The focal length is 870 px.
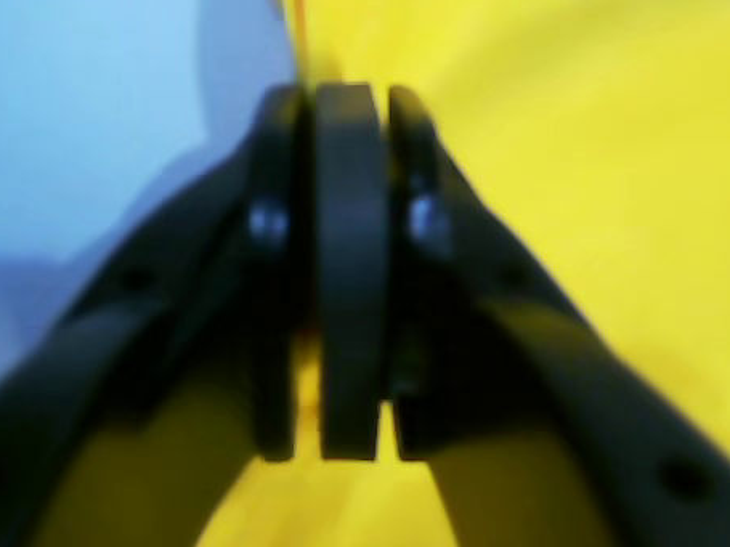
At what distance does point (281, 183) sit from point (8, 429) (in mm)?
41

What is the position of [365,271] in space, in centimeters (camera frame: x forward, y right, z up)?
(9.3, 0.0, 0.0)

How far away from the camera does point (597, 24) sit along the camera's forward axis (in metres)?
0.164

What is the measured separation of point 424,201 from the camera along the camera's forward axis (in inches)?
3.75

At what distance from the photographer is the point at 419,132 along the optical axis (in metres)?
0.105

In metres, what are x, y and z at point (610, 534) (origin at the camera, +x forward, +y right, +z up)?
(0.063, 0.017, -0.018)

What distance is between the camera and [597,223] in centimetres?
17.4

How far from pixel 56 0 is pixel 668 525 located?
0.128m

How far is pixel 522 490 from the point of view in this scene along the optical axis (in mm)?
80

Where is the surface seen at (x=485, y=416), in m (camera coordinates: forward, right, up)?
(0.086, 0.011, -0.014)

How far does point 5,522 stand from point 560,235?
0.436 ft

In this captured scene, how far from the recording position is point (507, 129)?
16.8cm

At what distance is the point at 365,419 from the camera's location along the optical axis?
10.1 centimetres

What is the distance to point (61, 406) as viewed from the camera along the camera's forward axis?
7.0 cm

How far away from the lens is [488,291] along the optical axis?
0.280 ft
